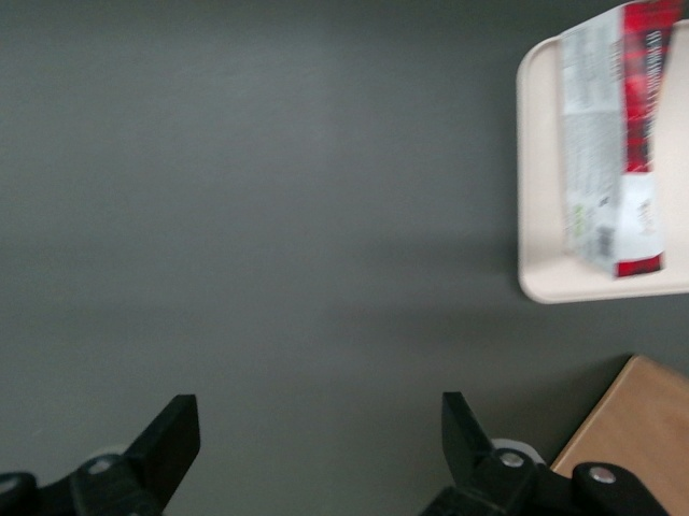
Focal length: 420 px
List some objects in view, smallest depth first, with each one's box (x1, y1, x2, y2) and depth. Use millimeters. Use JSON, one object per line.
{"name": "red and white box", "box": [560, 0, 683, 277], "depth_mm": 327}
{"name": "brown wooden board", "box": [552, 356, 689, 515], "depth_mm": 416}
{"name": "white plastic tray", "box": [518, 20, 689, 303], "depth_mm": 451}

